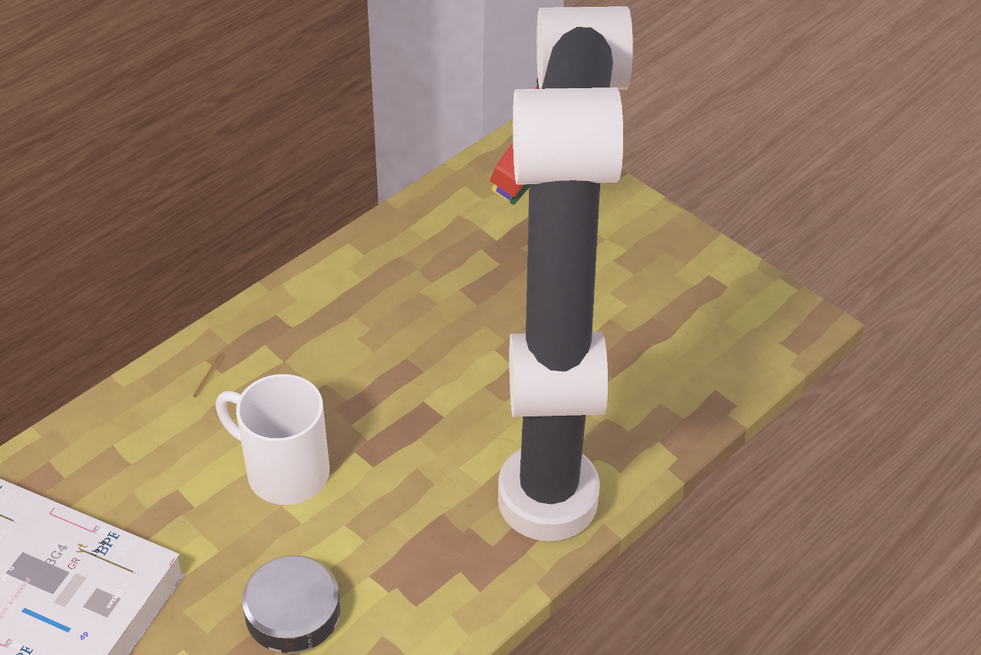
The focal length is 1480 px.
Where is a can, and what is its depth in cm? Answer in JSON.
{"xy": [291, 603], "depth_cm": 129.7}
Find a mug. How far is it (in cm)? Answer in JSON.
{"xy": [277, 417], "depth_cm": 143.2}
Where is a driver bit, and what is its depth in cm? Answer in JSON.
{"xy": [208, 375], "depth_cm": 151.2}
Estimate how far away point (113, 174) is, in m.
1.803
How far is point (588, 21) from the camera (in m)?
1.298
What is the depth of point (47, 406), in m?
1.946
